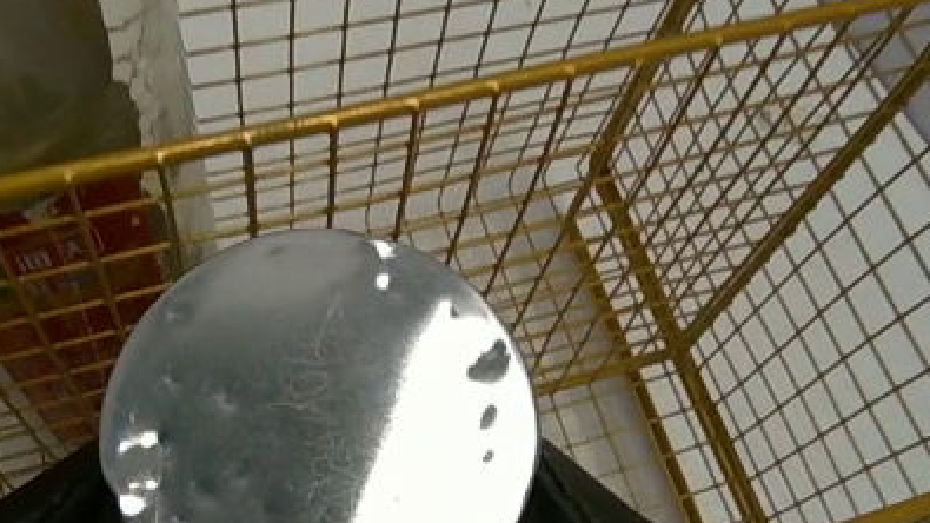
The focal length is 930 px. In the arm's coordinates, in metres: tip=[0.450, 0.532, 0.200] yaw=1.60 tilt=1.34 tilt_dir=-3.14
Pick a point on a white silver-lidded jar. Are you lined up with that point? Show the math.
White silver-lidded jar: pixel (319, 448)
Spot straight below the gripper: (326, 458)
Gap right in the image ≈ -0.002 m
Gap up in the image ≈ -0.009 m
Image right, in the arm's axes = (cos(yaw), sin(yaw)) = (cos(1.60), sin(1.60)) = (-0.029, 1.000)
Image up, in the arm's axes = (-sin(yaw), cos(yaw)) = (-1.000, -0.029)
Move = gap right · image right + gap up · image up = -0.002 · (-0.029, 1.000) + (-0.009) · (-1.000, -0.029) = (0.009, -0.002) m
Target = tip + move = (0.450, 0.532) + (0.009, -0.002) = (0.459, 0.530) m
Length of the move = √(0.009² + (-0.002)²) = 0.009 m
Lined up (within 0.02 m)? 0.009 < 0.02, so yes
